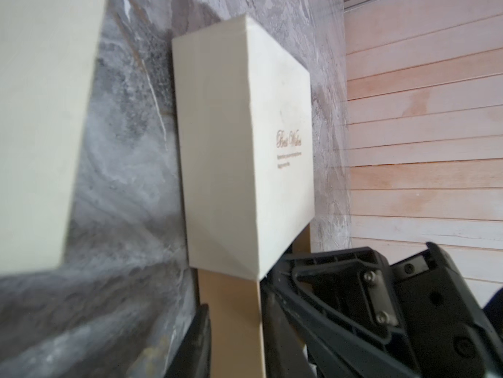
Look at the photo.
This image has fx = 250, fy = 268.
Q1. how far to the cream sleeve at (x=236, y=160) from the fingertips
In centimetres, please. Round it.
A1. Approximately 5 centimeters

